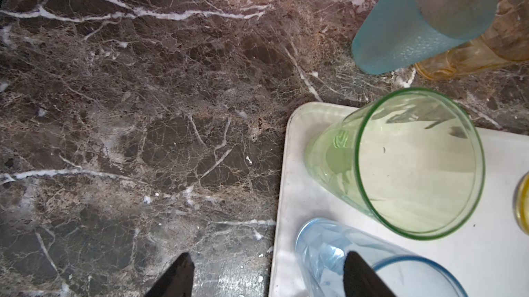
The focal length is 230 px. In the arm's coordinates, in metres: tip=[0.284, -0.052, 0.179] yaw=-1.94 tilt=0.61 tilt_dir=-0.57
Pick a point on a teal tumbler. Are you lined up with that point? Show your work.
Teal tumbler: pixel (435, 9)
Going straight down, the gripper lands at: (244, 201)
Offset right in the picture ≈ 0.141 m
Offset up in the picture ≈ 0.148 m
Picture right, in the arm's axes = (cos(yaw), sin(yaw)) = (cos(-1.94), sin(-1.94)) = (-0.361, -0.933)
Picture up, in the arm's axes = (-sin(yaw), cos(yaw)) = (0.933, -0.361)
Move = offset right × picture right + offset up × picture up = 0.141 × (-0.361, -0.933) + 0.148 × (0.933, -0.361) = (0.087, -0.185) m
Target = tip + move = (0.284, -0.052) + (0.087, -0.185) = (0.371, -0.237) m
Distance to move = √(0.087² + (-0.185)²) = 0.204 m
Lined up (within 0.02 m)? 0.204 ≥ 0.02, so no
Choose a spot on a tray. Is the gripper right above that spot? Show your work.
Tray: pixel (515, 275)
Going straight down, the gripper lands at: (244, 201)
Offset right in the picture ≈ 0.338 m
Offset up in the picture ≈ -0.094 m
Picture right, in the arm's axes = (cos(yaw), sin(yaw)) = (cos(-1.94), sin(-1.94)) = (-0.361, -0.933)
Picture up, in the arm's axes = (-sin(yaw), cos(yaw)) = (0.933, -0.361)
Move = offset right × picture right + offset up × picture up = 0.338 × (-0.361, -0.933) + (-0.094) × (0.933, -0.361) = (-0.210, -0.281) m
Target = tip + move = (0.284, -0.052) + (-0.210, -0.281) = (0.074, -0.333) m
Distance to move = √((-0.210)² + (-0.281)²) = 0.351 m
Lined up (within 0.02 m)? 0.351 ≥ 0.02, so no
